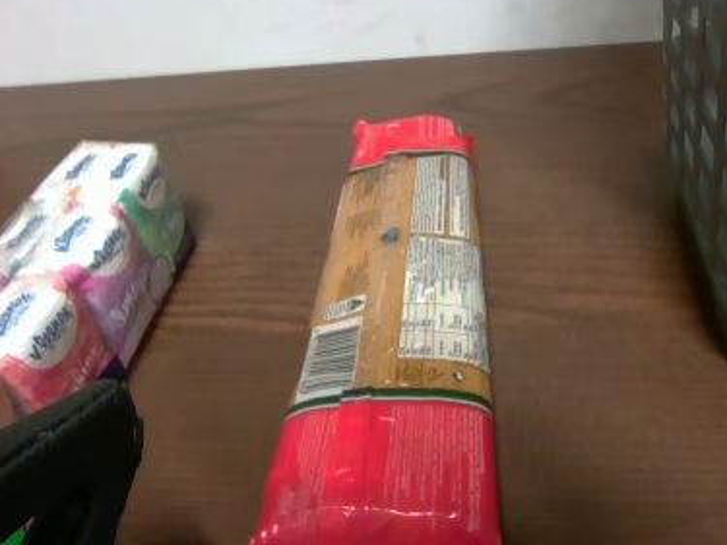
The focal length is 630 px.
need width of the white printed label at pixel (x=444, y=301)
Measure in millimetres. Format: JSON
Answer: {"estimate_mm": 40}
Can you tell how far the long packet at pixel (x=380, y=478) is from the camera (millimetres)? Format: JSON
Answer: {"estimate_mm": 231}
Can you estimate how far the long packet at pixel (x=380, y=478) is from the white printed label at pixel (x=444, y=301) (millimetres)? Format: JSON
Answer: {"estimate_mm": 91}
